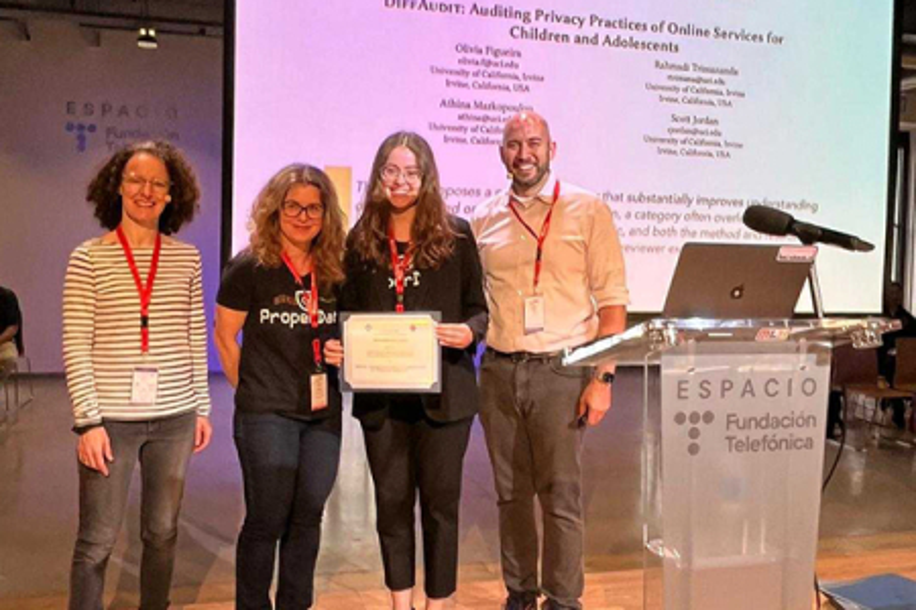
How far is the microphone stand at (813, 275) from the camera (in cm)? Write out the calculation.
Edges: (809, 243), (819, 318)
Real size parallel to the image plane ≈ 20.2 cm
Apparent size = √((819 − 809)² + (318 − 243)²) = 76 px
Focal length ≈ 820 px
Distance = focal length × real size ÷ apparent size = 820 × 20.2 ÷ 76 = 217.9 cm
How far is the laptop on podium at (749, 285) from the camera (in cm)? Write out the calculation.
Edges: (672, 279), (806, 282)
Real size parallel to the image plane ≈ 32.3 cm
Apparent size = √((806 − 672)² + (282 − 279)²) = 134 px
Distance = focal length × real size ÷ apparent size = 820 × 32.3 ÷ 134 = 197.7 cm
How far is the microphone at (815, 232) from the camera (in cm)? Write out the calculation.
Edges: (742, 214), (875, 247)
Real size parallel to the image plane ≈ 35.4 cm
Apparent size = √((875 − 742)² + (247 − 214)²) = 137 px
Distance = focal length × real size ÷ apparent size = 820 × 35.4 ÷ 137 = 211.9 cm
